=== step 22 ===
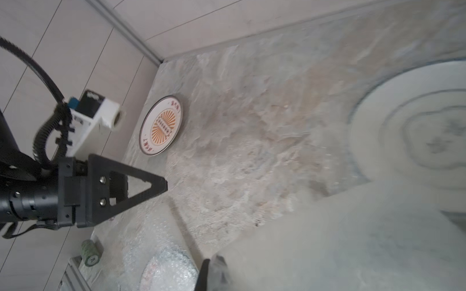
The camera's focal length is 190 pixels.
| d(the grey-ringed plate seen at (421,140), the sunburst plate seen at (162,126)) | 53.4 cm. |
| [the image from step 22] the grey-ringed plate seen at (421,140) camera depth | 26.6 cm. |
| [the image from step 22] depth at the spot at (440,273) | 21.8 cm. |
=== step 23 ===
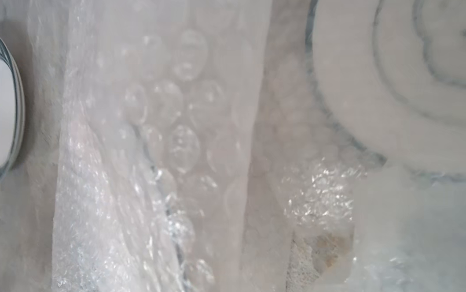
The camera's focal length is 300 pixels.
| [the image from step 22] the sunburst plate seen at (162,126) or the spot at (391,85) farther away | The sunburst plate seen at (162,126). |
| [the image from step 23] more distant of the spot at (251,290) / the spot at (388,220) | The spot at (251,290). |
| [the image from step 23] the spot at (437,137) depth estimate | 20.1 cm. |
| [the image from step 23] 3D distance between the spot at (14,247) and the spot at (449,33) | 56.9 cm. |
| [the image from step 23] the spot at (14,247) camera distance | 42.5 cm. |
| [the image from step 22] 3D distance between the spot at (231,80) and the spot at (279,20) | 15.5 cm. |
